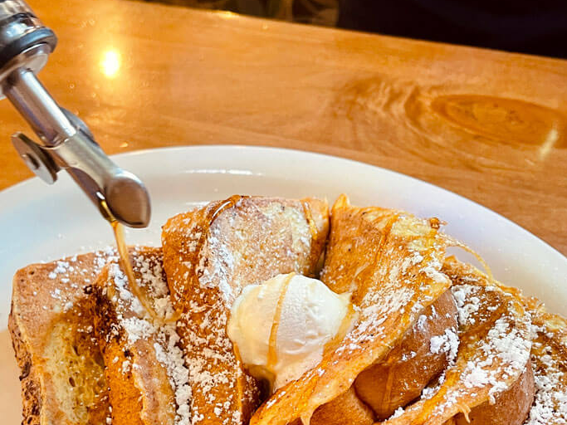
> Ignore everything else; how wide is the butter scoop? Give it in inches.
1.7 inches
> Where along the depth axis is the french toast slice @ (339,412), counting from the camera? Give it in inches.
14.7 inches
